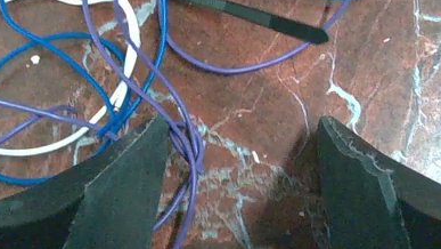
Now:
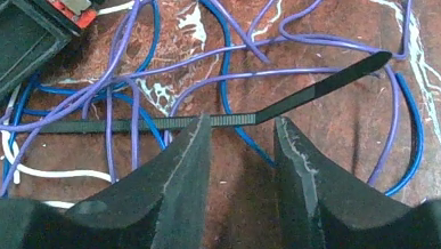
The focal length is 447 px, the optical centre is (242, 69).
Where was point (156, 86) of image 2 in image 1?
out of view
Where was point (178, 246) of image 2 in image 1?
on the gripper
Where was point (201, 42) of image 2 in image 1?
out of view
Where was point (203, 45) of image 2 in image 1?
out of view
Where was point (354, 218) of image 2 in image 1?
on the gripper
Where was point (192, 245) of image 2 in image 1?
on the gripper
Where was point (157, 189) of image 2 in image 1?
on the gripper
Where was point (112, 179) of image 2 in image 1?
out of view
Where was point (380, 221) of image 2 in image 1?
on the gripper
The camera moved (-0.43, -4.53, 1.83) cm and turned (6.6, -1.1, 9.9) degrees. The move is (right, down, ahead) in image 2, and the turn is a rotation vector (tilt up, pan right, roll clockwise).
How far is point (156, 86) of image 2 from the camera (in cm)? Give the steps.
In image 1: out of view, so can't triangulate
Depth ≈ 18.6 cm
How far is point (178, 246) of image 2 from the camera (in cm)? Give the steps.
In image 1: it moves with the camera, so can't triangulate
Depth ≈ 7.9 cm
